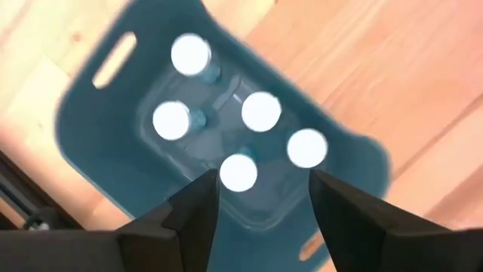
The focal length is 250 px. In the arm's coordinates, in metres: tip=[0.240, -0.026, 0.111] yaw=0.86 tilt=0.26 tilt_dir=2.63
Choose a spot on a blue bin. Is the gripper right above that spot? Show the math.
Blue bin: pixel (99, 129)
Going straight down, the gripper lands at: (261, 145)
Offset right in the picture ~ -0.131 m
Offset up in the picture ~ 0.018 m
Picture right, in the arm's axes = (cos(yaw), sin(yaw)) = (cos(0.86), sin(0.86)) = (0.652, 0.758)
Picture up, in the arm's axes = (-sin(yaw), cos(yaw)) = (-0.758, 0.652)
Move = offset right * picture right + offset up * picture up = -0.131 * (0.652, 0.758) + 0.018 * (-0.758, 0.652) = (-0.099, -0.088) m
Target = tip + move = (0.240, -0.026) + (-0.099, -0.088) = (0.141, -0.114) m
Length of the move = sqrt((-0.099)**2 + (-0.088)**2) = 0.132 m
Lined up (within 0.02 m)? 0.132 >= 0.02, so no
